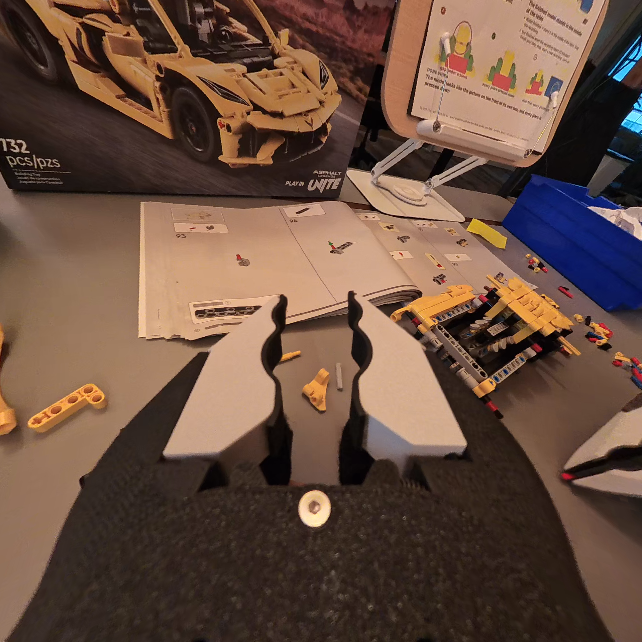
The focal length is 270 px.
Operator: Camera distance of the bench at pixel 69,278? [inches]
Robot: 8 inches from the camera.
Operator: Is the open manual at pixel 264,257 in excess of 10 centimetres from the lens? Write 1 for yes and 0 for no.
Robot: 1
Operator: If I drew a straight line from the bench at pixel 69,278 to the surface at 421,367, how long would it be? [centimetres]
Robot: Looks like 27 centimetres.
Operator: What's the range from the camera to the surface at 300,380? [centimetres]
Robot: Around 21 centimetres.
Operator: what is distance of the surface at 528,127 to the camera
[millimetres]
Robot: Around 423 millimetres.
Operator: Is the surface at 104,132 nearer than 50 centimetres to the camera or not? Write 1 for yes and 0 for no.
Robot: 1
